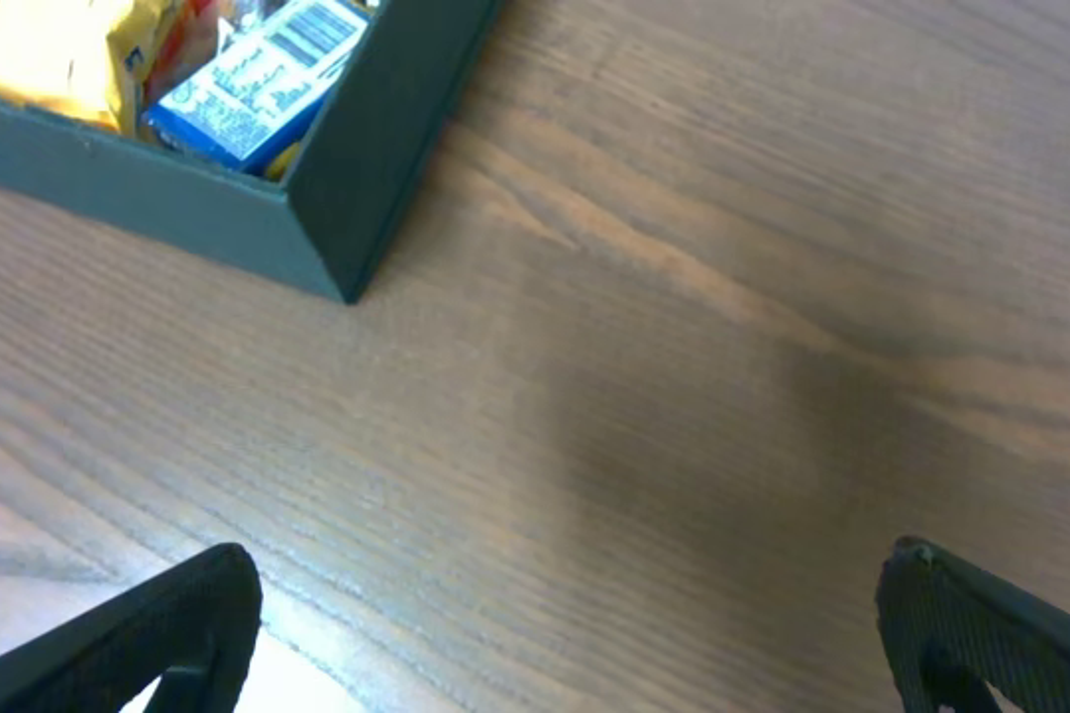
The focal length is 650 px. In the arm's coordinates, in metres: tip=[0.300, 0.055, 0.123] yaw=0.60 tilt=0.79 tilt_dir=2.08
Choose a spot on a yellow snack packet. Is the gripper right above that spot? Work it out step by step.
Yellow snack packet: pixel (60, 56)
Going straight down, the gripper lands at: (528, 591)
Offset right in the image ≈ -0.145 m
Offset up in the image ≈ 0.145 m
Image right, in the arm's axes = (cos(yaw), sin(yaw)) = (cos(0.60), sin(0.60)) = (0.825, 0.565)
Image up, in the arm's axes = (-sin(yaw), cos(yaw)) = (-0.565, 0.825)
Move = offset right * image right + offset up * image up = -0.145 * (0.825, 0.565) + 0.145 * (-0.565, 0.825) = (-0.202, 0.038) m
New position = tip + move = (0.300, 0.055) + (-0.202, 0.038) = (0.098, 0.093) m
Length of the move = sqrt((-0.202)^2 + 0.038^2) = 0.206 m
Lined up (within 0.02 m)? 0.206 >= 0.02, so no
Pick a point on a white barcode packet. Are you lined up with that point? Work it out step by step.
White barcode packet: pixel (236, 115)
Going straight down, the gripper lands at: (528, 591)
Offset right in the image ≈ -0.095 m
Offset up in the image ≈ 0.134 m
Image right, in the arm's axes = (cos(yaw), sin(yaw)) = (cos(0.60), sin(0.60)) = (0.825, 0.565)
Image up, in the arm's axes = (-sin(yaw), cos(yaw)) = (-0.565, 0.825)
Move = offset right * image right + offset up * image up = -0.095 * (0.825, 0.565) + 0.134 * (-0.565, 0.825) = (-0.154, 0.057) m
New position = tip + move = (0.300, 0.055) + (-0.154, 0.057) = (0.146, 0.112) m
Length of the move = sqrt((-0.154)^2 + 0.057^2) = 0.164 m
Lined up (within 0.02 m)? 0.164 >= 0.02, so no
